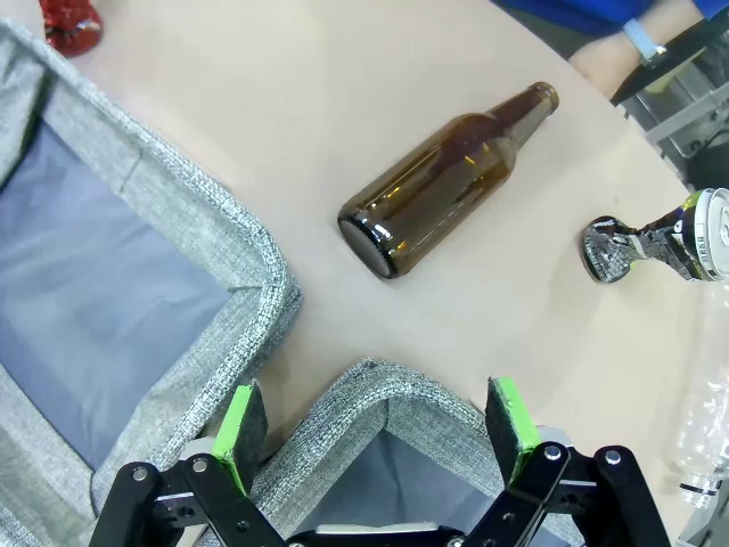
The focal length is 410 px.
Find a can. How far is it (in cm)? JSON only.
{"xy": [689, 238], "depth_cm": 18.9}
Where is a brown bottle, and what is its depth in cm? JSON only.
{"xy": [411, 207], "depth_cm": 22.5}
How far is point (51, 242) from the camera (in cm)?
23.0
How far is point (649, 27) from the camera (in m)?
0.319
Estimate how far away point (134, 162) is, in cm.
21.7
